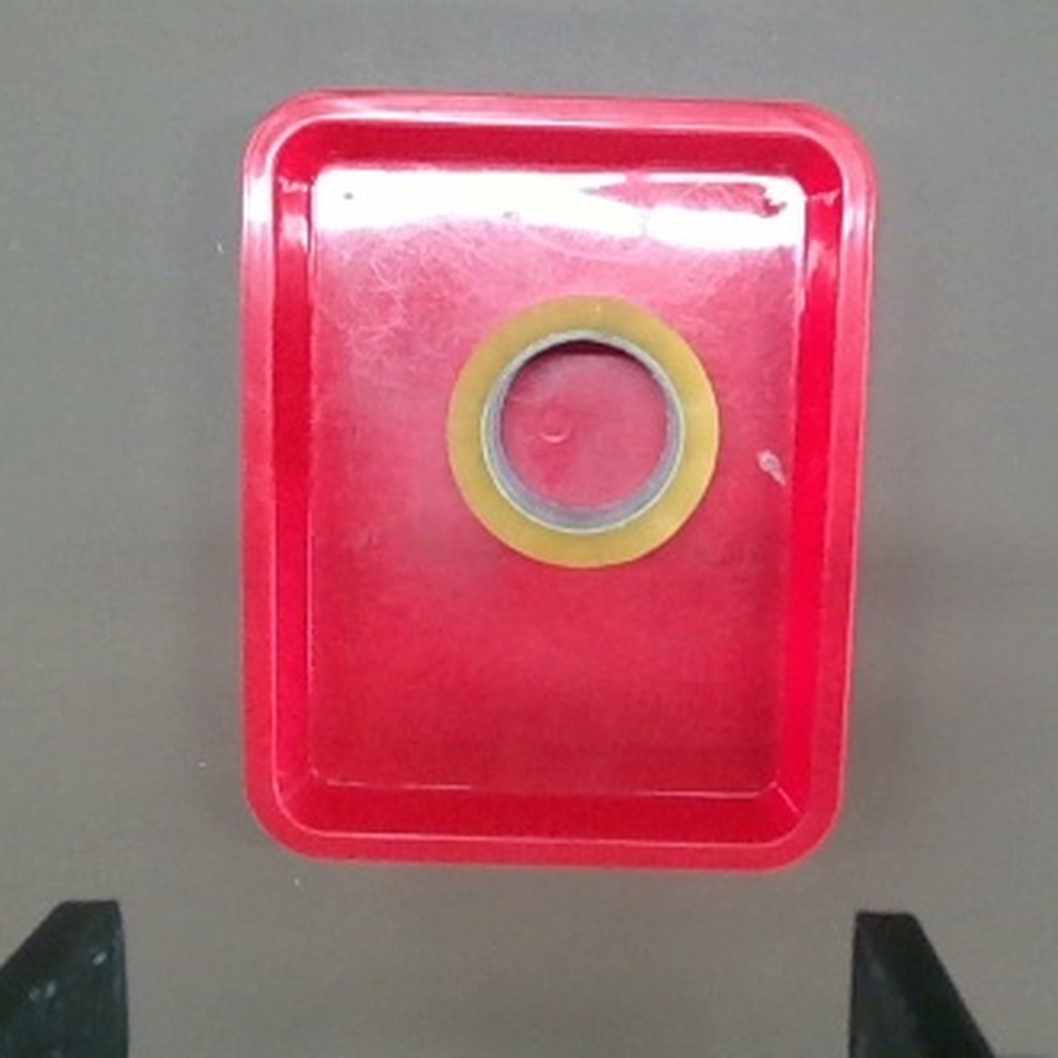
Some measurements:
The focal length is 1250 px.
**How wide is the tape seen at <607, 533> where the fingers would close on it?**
10.8cm.

